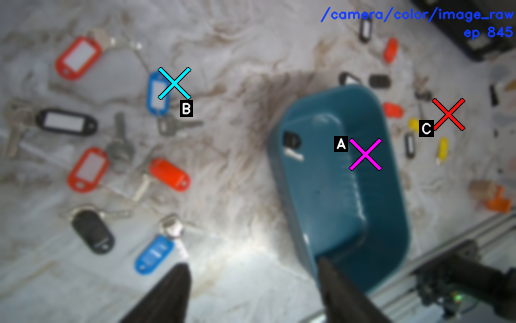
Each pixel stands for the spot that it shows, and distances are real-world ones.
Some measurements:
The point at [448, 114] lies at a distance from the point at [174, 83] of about 0.550 meters.
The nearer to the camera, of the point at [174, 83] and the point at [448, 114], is the point at [174, 83].
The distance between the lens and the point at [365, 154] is 0.276 meters.
